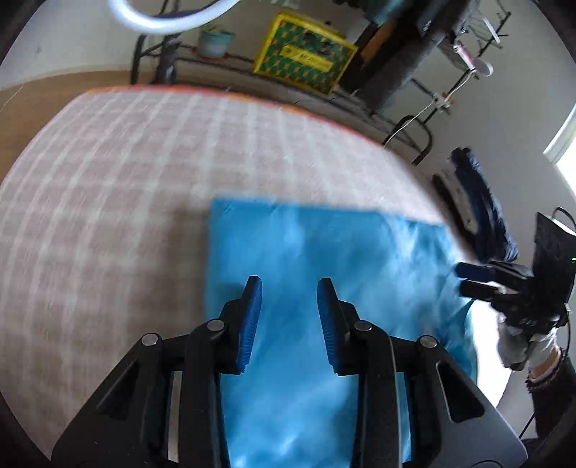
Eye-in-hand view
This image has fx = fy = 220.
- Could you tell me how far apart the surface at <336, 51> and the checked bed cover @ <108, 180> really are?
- 864 millimeters
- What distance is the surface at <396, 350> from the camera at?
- 64 millimeters
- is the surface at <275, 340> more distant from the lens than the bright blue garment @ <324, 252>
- Nope
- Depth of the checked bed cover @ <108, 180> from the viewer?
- 158 millimeters
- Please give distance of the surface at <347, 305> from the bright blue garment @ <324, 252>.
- 85 millimeters
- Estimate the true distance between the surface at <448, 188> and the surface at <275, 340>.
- 590 millimeters
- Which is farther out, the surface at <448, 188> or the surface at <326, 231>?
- The surface at <448, 188>
